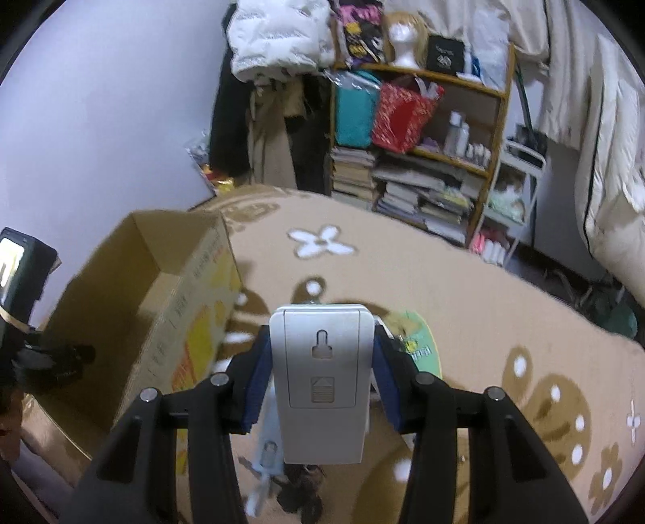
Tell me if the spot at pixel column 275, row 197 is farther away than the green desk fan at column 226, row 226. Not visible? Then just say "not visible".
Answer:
not visible
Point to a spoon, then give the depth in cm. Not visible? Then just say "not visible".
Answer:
not visible
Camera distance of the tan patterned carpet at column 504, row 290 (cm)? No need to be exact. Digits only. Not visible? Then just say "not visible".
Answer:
32
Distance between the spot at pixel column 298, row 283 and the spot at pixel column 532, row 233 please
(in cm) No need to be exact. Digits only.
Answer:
130
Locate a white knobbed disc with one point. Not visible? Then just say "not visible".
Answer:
not visible
